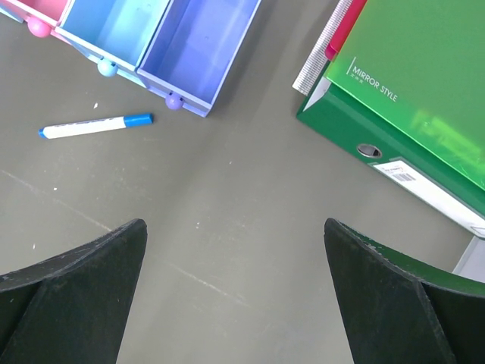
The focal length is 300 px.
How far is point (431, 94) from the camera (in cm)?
30.4
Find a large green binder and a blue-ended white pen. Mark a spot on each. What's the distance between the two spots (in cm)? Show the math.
Large green binder: at (330, 111), depth ≈ 30.8 cm
Blue-ended white pen: at (81, 128), depth ≈ 33.1 cm
Difference across the image ≈ 27.3 cm
Depth difference = 33.1 − 30.8 = 2.3 cm
Total distance = √(difference across the image² + depth difference²) = √(27.3² + 2.3²) = 27.4 cm
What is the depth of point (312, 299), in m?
0.39
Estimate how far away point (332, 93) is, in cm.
28.5
